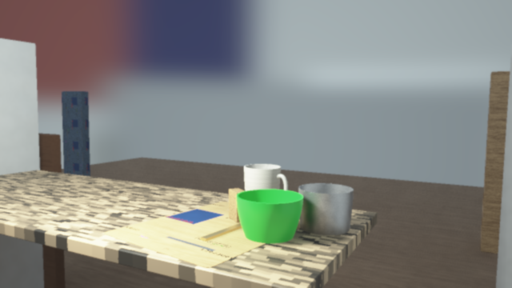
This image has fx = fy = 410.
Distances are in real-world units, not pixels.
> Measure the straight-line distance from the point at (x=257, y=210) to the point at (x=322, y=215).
about 0.154m
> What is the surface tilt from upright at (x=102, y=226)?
about 90°
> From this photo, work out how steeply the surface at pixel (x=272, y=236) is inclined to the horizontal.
about 72°
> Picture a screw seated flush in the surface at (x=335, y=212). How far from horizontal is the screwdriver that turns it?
about 3°
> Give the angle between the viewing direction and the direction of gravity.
about 85°
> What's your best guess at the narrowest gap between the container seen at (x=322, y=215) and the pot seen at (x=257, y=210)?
about 0.011m
